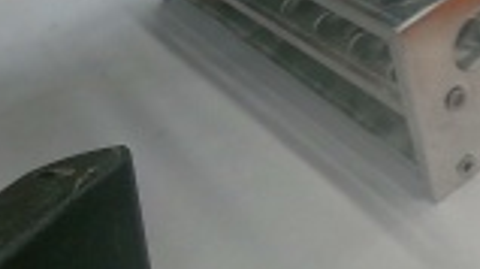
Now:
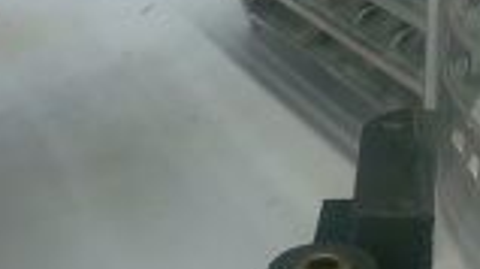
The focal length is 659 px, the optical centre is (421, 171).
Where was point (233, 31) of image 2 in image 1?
[148, 3]
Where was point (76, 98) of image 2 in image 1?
[6, 64]
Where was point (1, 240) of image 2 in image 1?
out of view
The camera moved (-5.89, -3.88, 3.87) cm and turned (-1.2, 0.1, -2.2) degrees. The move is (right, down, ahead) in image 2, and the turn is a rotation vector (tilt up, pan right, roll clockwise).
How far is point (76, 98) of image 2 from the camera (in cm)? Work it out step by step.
Match in image 1: (6, 64)
Lens distortion: too large to triangulate
Estimated depth ~ 31.7 cm
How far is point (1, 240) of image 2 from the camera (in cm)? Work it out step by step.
Match in image 1: out of view, so can't triangulate
Estimated depth ~ 25.9 cm
